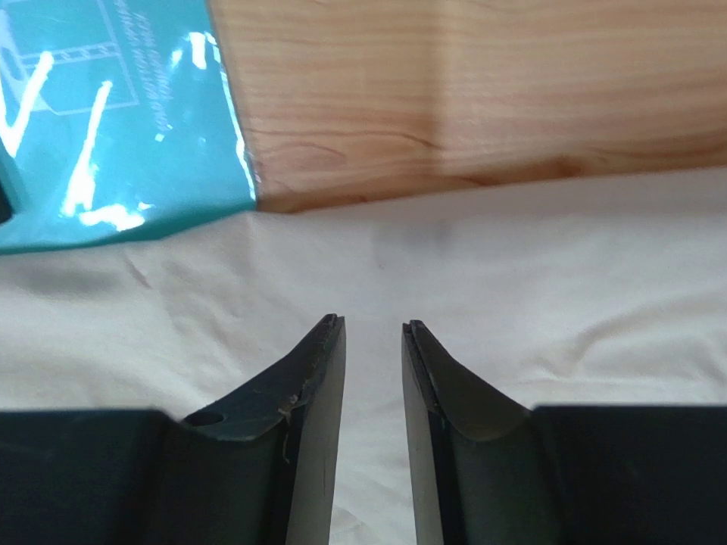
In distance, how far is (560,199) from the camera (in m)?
0.18

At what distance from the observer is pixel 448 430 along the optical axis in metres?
0.07

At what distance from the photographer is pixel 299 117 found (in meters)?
0.17

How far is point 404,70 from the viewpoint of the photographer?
0.528ft

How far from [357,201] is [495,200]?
5.2 centimetres

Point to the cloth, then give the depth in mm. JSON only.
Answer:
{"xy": [577, 262], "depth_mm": 187}

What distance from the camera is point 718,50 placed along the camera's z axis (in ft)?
0.49

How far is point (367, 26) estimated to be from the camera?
155 millimetres

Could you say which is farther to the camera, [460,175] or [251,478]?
[460,175]

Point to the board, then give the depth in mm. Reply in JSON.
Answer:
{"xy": [110, 113], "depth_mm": 174}

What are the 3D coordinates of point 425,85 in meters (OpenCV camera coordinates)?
(0.021, -0.063, 0.163)

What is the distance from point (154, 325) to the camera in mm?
220

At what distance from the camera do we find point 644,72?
15.6 cm

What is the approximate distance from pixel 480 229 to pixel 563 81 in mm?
57

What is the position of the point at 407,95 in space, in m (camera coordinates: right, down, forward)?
(0.015, -0.060, 0.165)

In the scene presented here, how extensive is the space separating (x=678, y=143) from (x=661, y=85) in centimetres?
2.2

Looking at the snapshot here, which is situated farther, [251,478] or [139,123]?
[139,123]

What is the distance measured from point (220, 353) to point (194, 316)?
0.02 m

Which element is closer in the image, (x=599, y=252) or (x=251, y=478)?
(x=251, y=478)
